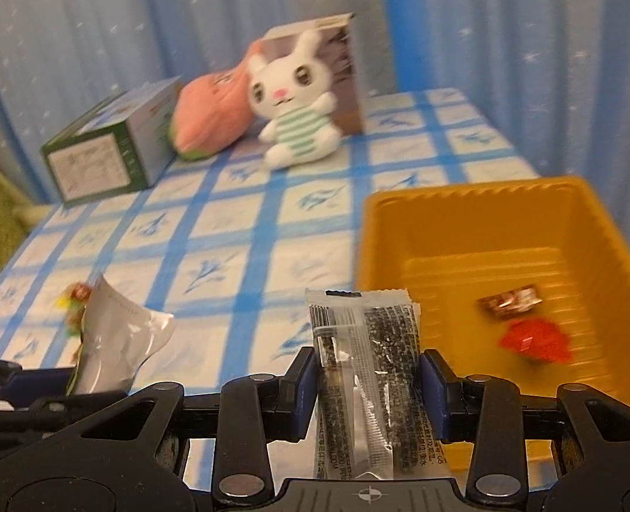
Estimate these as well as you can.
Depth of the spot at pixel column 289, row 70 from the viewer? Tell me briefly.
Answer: 570 mm or so.
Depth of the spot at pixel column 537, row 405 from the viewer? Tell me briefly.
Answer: 82 mm or so.
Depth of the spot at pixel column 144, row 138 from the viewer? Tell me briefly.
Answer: 678 mm or so.
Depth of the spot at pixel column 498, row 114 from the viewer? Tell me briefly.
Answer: 789 mm or so.
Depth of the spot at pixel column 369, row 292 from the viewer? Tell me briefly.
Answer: 154 mm or so.
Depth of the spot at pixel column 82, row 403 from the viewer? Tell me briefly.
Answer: 162 mm or so.
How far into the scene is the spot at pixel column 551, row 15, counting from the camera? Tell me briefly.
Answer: It's about 627 mm away.
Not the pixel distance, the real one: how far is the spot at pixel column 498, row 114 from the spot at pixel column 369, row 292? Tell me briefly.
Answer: It comes to 778 mm.
